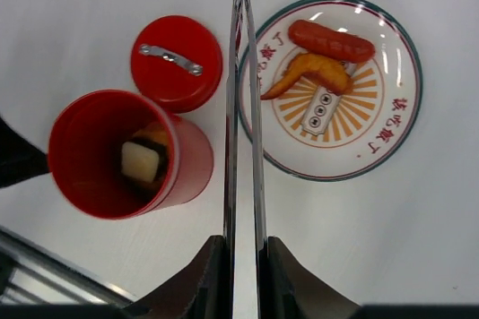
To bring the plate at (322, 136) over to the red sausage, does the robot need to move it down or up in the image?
up
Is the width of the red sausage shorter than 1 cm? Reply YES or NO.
NO
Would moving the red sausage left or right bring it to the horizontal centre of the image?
left
